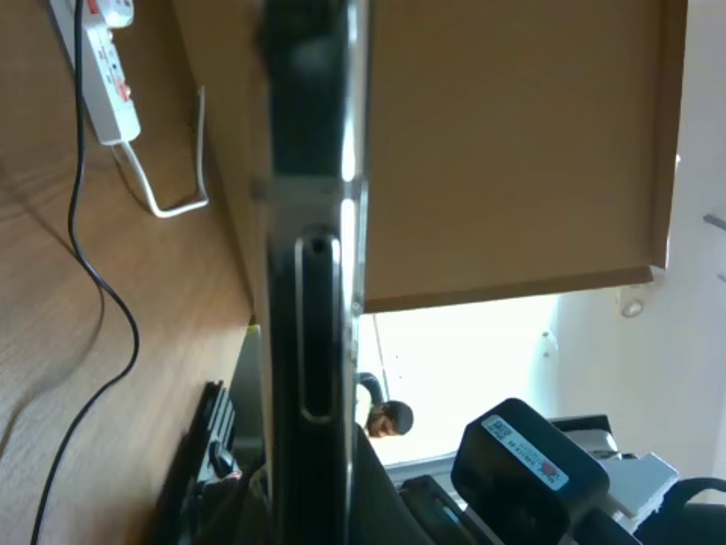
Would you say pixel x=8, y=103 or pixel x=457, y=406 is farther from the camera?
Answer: pixel x=457, y=406
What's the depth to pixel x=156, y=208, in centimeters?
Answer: about 56 cm
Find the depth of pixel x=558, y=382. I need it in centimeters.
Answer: about 295 cm
